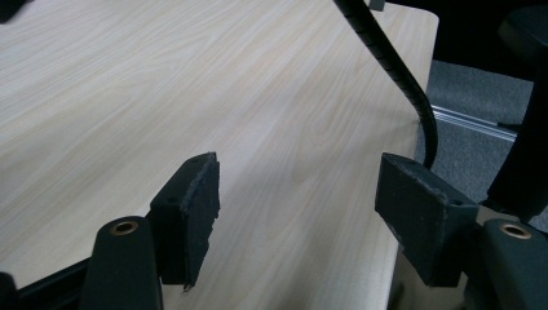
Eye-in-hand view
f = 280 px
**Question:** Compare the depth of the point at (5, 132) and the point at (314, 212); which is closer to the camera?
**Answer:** point at (314, 212)

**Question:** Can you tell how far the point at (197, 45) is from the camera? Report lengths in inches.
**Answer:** 11.9

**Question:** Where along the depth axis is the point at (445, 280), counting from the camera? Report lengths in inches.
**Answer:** 2.8

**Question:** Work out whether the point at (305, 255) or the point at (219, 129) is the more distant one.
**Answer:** point at (219, 129)

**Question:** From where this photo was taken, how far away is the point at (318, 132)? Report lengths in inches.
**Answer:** 8.7

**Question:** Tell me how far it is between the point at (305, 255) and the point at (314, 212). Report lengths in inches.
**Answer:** 1.1

